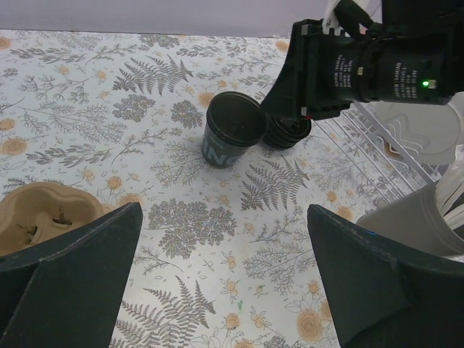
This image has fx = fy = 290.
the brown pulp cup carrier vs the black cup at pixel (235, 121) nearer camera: the brown pulp cup carrier
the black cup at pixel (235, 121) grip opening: 8.5 cm
